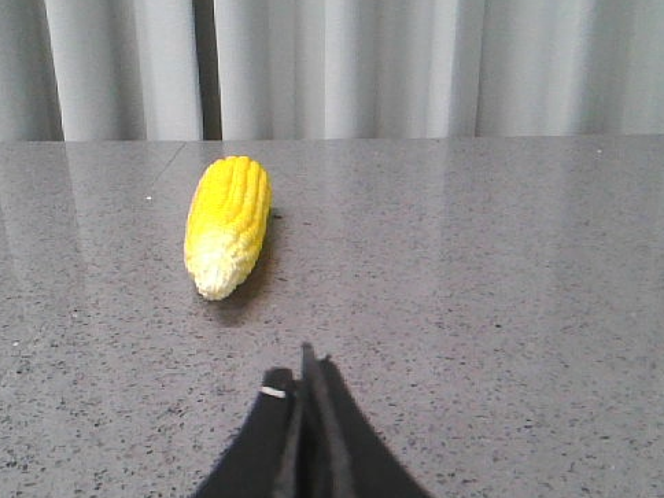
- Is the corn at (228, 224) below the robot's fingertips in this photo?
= no
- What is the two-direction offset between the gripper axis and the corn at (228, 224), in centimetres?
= left 4.0; down 5.7
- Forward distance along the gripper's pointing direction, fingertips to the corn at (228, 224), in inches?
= 10.1
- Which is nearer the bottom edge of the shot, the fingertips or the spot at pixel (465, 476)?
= the spot at pixel (465, 476)
